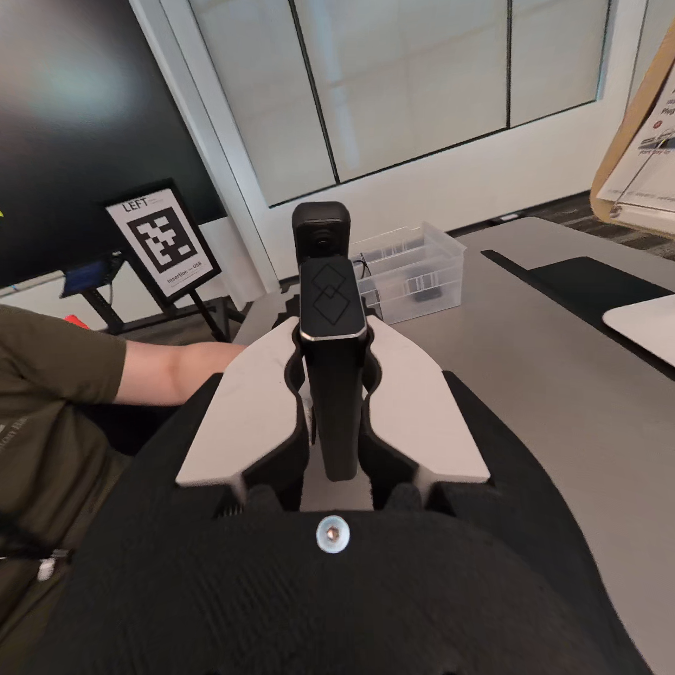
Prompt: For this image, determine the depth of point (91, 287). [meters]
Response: 1.425m

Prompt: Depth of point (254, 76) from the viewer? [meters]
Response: 2.263m

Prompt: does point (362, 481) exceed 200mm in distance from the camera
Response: yes

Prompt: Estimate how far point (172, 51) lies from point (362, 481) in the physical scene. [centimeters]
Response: 310.5cm

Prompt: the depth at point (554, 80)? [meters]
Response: 2.305m

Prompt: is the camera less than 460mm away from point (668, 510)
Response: yes

